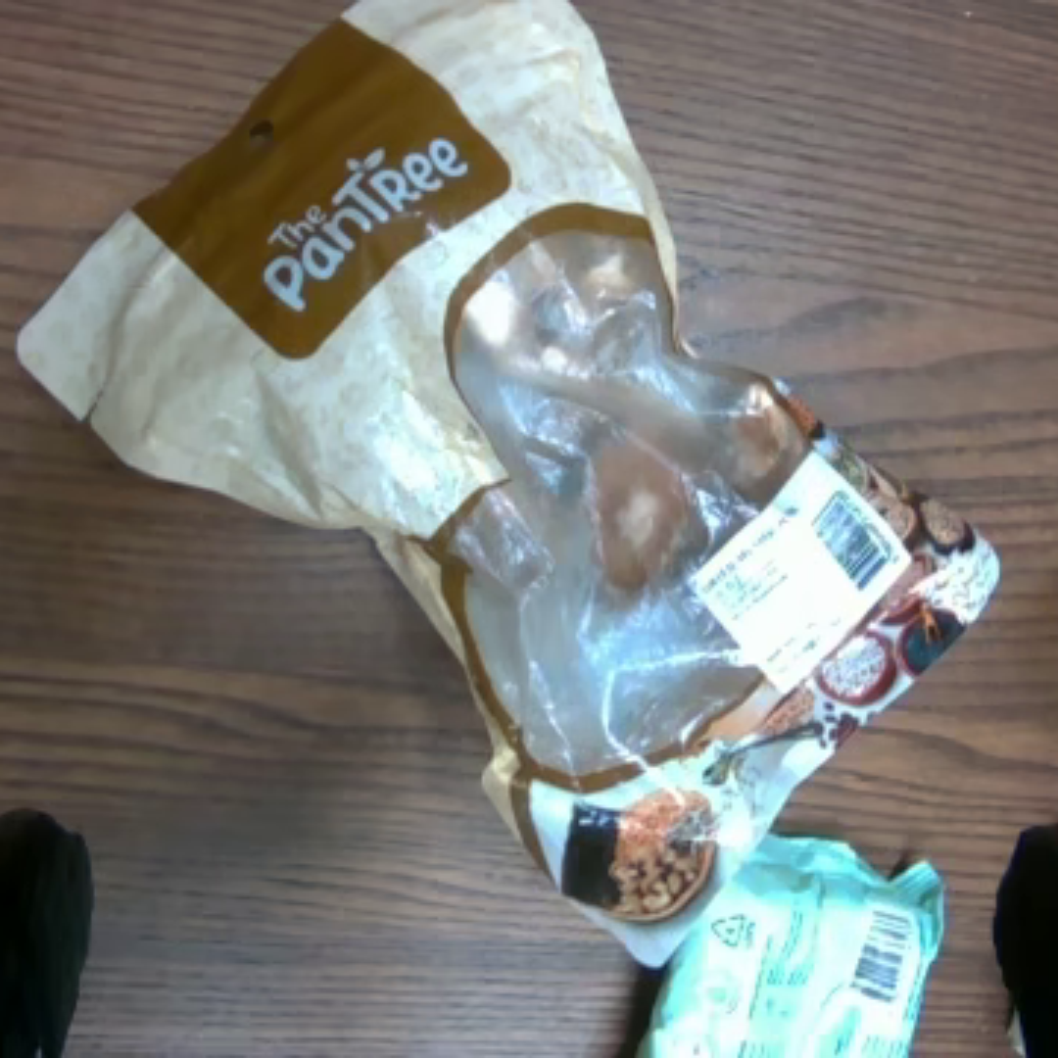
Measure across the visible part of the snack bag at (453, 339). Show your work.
True size ≈ 20.9 cm
Edges: (237, 129), (852, 727)
Apparent size = √((852 - 237)² + (727 - 129)²) = 858 px
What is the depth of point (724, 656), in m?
0.234
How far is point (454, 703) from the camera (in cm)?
26.0
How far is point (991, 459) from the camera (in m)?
0.282
